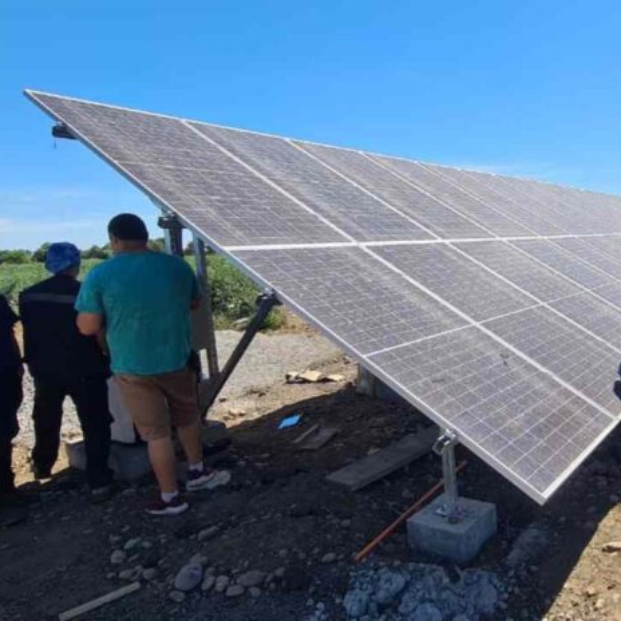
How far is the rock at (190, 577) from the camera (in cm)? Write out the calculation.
Endpoints: (175, 577), (202, 577)
Physical size: about 17.8 cm
Apparent size = 202 - 175 = 27 px
Focal length: about 580 px
Depth = focal length * physical size / apparent size = 580 * 17.8 / 27 = 382.4 cm
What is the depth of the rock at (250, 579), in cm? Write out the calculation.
Endpoints: (236, 581), (265, 574)
Physical size: about 18.8 cm
Apparent size = sqrt((265 - 236)^2 + (581 - 574)^2) = 30 px
Depth = focal length * physical size / apparent size = 580 * 18.8 / 30 = 363.5 cm
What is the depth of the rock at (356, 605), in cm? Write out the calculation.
Endpoints: (356, 589), (356, 618)
Physical size: about 17.0 cm
Apparent size = 618 - 589 = 29 px
Depth = focal length * physical size / apparent size = 580 * 17.0 / 29 = 340.0 cm
